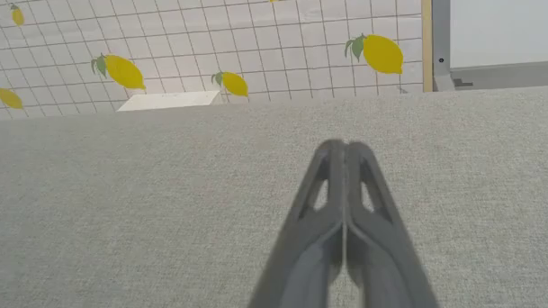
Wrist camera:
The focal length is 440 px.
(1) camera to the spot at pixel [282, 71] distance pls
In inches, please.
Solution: around 37.9 in
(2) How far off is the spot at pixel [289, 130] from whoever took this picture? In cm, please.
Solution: around 38.2 cm
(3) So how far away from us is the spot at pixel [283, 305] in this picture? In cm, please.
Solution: around 6.9 cm
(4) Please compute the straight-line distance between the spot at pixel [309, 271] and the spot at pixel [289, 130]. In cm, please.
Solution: around 30.9 cm
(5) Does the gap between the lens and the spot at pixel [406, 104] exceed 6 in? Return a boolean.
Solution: true
